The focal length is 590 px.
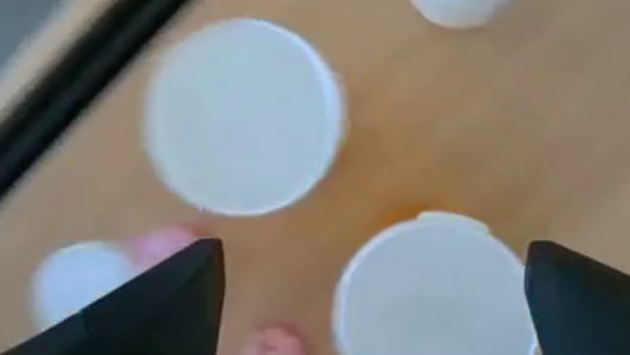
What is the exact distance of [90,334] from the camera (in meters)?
0.070

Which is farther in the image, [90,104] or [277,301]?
[90,104]

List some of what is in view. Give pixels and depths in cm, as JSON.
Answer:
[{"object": "white-capped orange bottle", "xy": [437, 319], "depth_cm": 13.1}]

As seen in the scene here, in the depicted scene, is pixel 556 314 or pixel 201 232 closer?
pixel 556 314

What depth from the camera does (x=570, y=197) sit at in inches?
7.45

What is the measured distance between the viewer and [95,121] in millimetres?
211

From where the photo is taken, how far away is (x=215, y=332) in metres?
0.100

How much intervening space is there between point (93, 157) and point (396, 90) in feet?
0.359

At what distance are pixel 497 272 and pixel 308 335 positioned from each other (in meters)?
0.092

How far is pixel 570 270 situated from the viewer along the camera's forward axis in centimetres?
9.0

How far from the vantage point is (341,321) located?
0.441 feet

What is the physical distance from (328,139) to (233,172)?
23 millimetres

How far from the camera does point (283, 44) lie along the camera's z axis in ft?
0.430

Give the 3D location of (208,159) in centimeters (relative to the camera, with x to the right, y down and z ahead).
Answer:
(-2.4, -0.4, 13.5)

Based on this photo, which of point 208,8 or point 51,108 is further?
point 51,108

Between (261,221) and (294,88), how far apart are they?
0.267 ft

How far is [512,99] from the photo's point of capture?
190mm

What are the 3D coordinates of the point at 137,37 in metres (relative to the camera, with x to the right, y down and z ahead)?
(-0.067, -0.053, 0.222)
